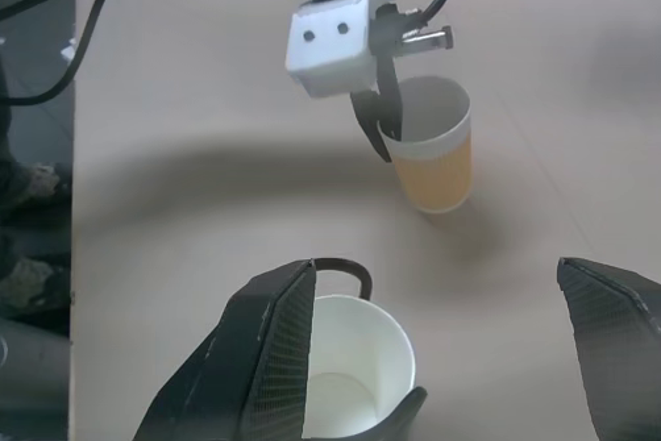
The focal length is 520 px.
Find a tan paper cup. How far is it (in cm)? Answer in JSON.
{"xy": [433, 153], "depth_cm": 35.3}
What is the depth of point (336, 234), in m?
0.399
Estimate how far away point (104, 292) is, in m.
0.355
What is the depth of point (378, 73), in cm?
31.2
